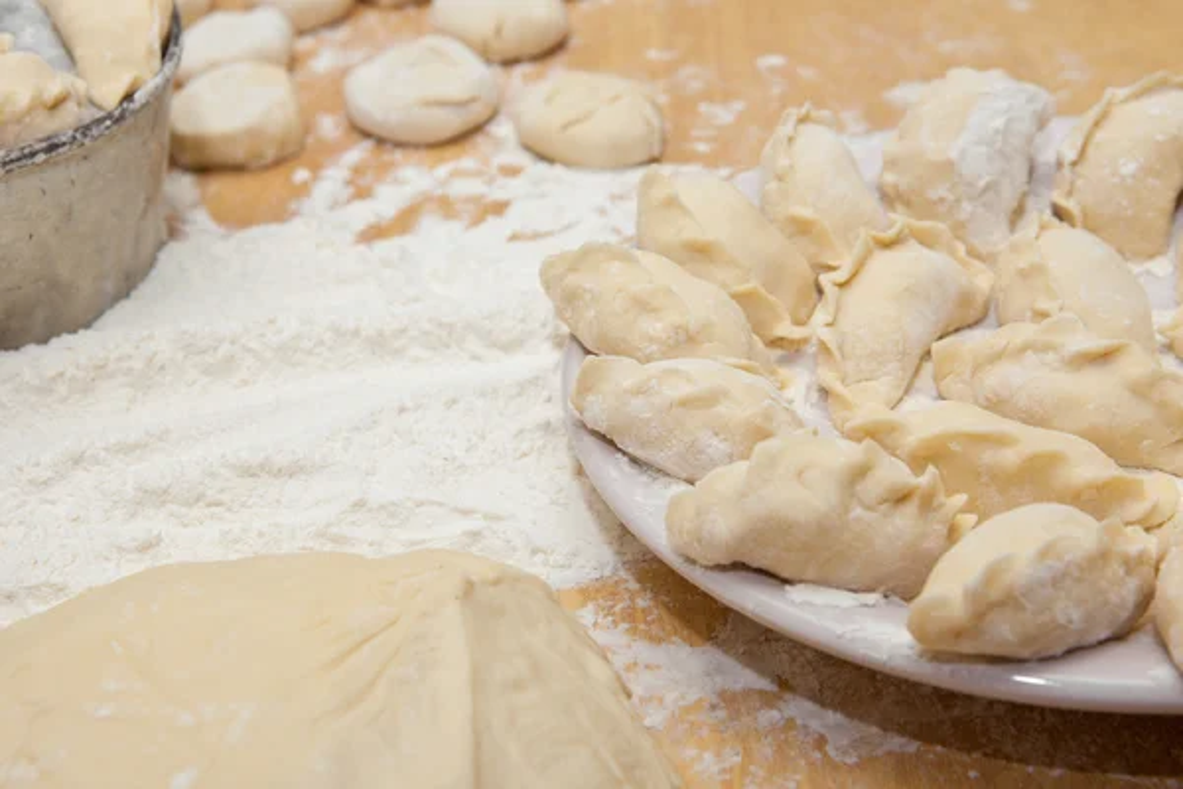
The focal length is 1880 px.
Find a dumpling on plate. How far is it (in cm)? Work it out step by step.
Pixel: (821, 517)
Opposite edges: (671, 505), (971, 521)
Span in the image = sqrt((971 - 671)^2 + (521 - 505)^2) = 300 px
Actual span ≈ 6.9 cm
Distance from the camera = focal length * actual span / span in the image = 1880 * 6.9 / 300 = 43.2 cm
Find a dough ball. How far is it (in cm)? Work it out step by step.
Pixel: (590, 121)
Opposite edges: (515, 113), (663, 129)
Span in the image = sqrt((663 - 515)^2 + (129 - 113)^2) = 149 px
Actual span ≈ 5.3 cm
Distance from the camera = focal length * actual span / span in the image = 1880 * 5.3 / 149 = 66.9 cm
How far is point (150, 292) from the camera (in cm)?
60.7
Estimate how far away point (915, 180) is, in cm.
55.8
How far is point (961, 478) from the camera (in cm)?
46.0
